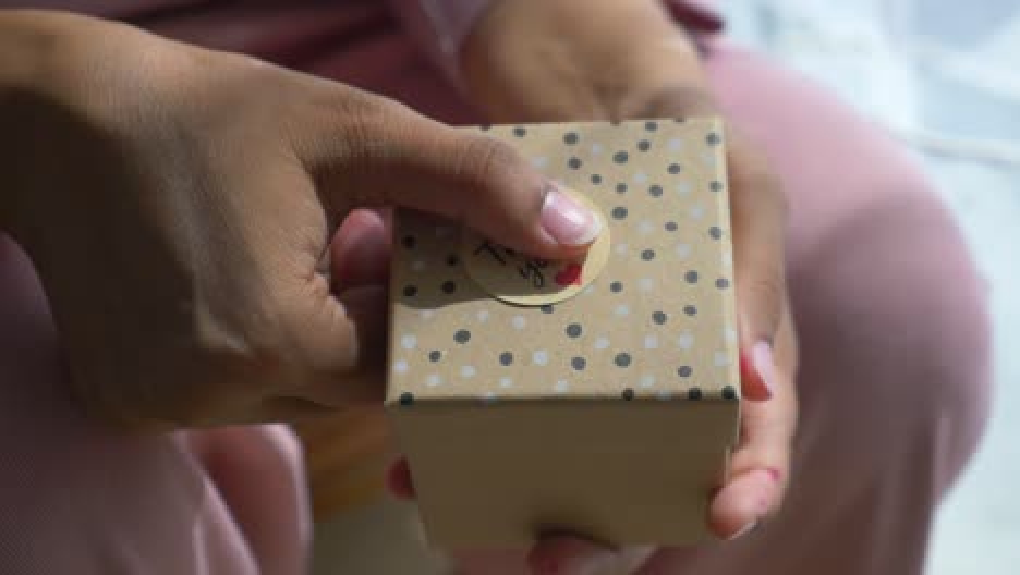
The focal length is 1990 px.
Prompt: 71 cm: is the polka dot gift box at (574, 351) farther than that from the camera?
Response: No

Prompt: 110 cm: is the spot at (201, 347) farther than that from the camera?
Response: No

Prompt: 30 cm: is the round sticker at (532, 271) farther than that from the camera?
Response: Yes

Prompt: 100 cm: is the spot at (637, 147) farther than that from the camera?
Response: No

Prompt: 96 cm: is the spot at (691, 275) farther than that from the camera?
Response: No

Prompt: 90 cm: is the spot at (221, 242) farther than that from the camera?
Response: No

